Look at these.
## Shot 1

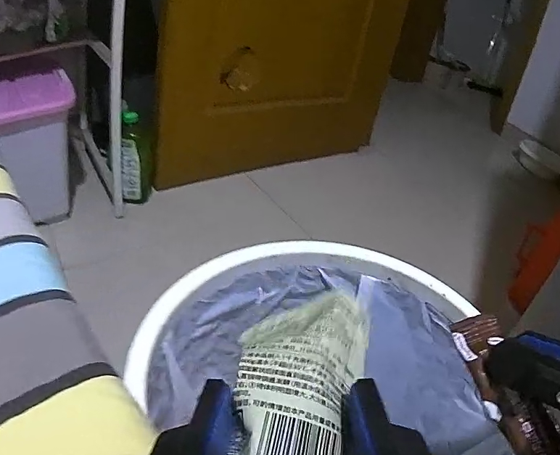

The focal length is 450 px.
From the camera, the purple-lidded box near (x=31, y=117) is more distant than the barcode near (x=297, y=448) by 701 millimeters.
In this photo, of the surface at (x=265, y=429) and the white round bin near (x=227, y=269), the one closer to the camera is the surface at (x=265, y=429).
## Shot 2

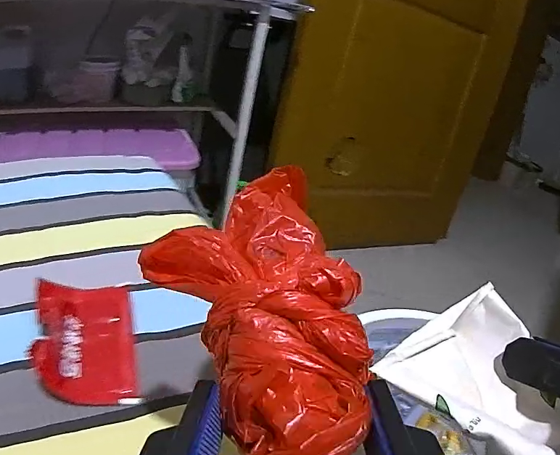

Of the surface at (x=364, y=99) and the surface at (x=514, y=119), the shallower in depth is the surface at (x=364, y=99).
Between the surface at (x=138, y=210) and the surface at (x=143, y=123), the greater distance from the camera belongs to the surface at (x=143, y=123).
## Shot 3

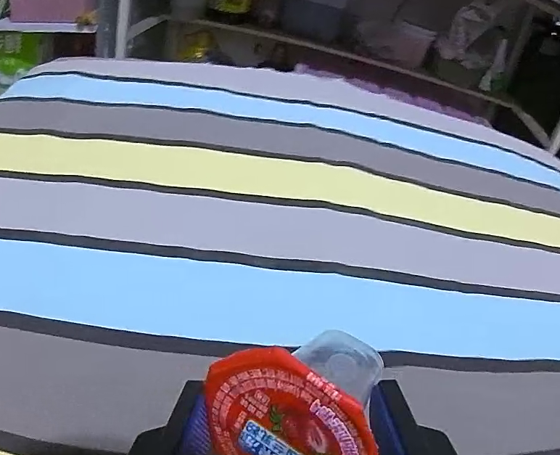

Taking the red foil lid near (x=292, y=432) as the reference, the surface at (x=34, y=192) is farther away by 116 millimeters.
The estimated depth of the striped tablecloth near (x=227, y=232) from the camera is 221 millimeters.
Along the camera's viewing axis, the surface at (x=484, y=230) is 278 millimeters out.
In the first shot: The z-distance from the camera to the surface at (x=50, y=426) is 139 millimeters.
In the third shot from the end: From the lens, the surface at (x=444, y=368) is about 301 millimeters away.
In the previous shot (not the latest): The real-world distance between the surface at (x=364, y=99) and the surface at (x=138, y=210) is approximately 955 millimeters.
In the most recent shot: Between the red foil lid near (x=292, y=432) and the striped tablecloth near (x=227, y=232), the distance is 132 millimeters.
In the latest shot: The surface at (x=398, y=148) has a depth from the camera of 340 millimeters.
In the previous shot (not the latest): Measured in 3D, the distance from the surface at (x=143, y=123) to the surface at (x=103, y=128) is 128 millimeters.
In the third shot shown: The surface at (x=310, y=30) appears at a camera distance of 1087 millimeters.
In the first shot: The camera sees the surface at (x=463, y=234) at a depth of 1304 millimeters.
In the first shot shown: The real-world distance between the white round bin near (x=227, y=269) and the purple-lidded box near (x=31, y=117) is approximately 750 millimeters.
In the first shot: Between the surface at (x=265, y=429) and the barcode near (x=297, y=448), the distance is 10 millimeters.
